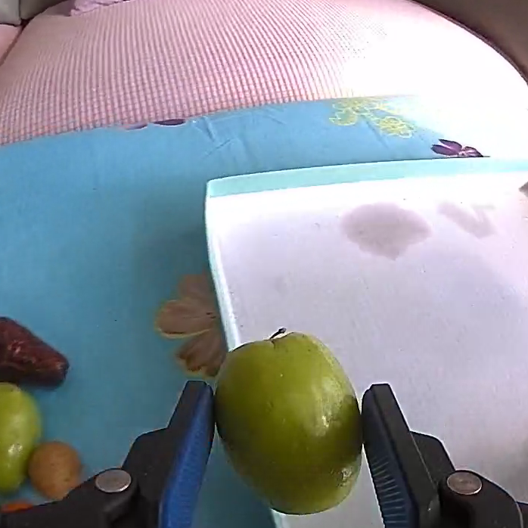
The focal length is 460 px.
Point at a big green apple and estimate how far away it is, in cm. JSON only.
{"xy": [287, 424], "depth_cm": 10.2}
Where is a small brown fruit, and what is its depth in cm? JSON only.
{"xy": [54, 467], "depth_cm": 16.4}
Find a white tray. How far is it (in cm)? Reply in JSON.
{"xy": [433, 283], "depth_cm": 27.0}
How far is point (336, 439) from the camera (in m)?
0.10
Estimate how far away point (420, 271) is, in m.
0.28
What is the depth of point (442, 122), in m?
0.40
